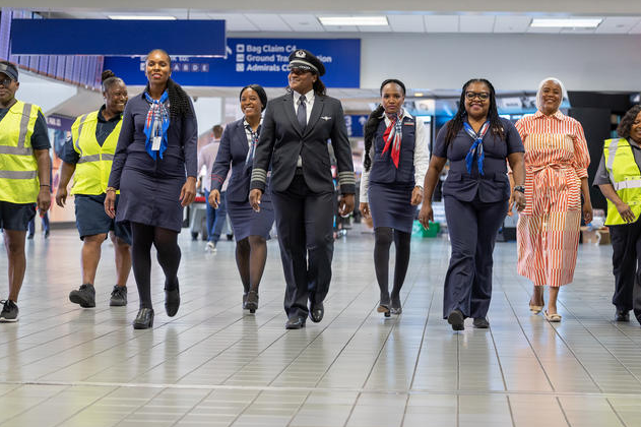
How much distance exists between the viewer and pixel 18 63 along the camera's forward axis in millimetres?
17101

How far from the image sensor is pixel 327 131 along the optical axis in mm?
5953

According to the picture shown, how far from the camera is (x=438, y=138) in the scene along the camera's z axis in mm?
6188

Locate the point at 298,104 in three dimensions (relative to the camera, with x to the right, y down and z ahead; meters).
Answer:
(-0.13, -0.66, 5.99)

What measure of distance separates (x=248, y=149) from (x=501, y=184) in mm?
1967

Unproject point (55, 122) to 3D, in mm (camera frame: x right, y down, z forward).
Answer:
(-6100, -2092, 22967)

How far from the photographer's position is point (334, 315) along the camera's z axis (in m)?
6.96

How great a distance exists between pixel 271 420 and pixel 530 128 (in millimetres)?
4082

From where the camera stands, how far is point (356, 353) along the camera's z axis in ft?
17.0

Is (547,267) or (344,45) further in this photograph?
(344,45)

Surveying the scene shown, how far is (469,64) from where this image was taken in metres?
19.4

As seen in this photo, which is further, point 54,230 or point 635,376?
point 54,230

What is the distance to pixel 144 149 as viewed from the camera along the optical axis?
5927 mm

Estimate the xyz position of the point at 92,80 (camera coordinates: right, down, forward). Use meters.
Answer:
(-4.80, -2.79, 21.04)

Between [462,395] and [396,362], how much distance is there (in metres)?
0.86

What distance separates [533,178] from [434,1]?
24.1 ft

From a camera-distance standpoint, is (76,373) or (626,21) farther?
(626,21)

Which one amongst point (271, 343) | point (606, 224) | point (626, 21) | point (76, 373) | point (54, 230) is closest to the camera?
point (76, 373)

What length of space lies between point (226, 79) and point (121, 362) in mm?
15139

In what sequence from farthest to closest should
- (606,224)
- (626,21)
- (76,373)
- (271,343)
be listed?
(626,21) → (606,224) → (271,343) → (76,373)

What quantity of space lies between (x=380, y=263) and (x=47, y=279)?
408cm

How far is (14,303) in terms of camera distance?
6.39 metres

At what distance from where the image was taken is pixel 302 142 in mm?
5922
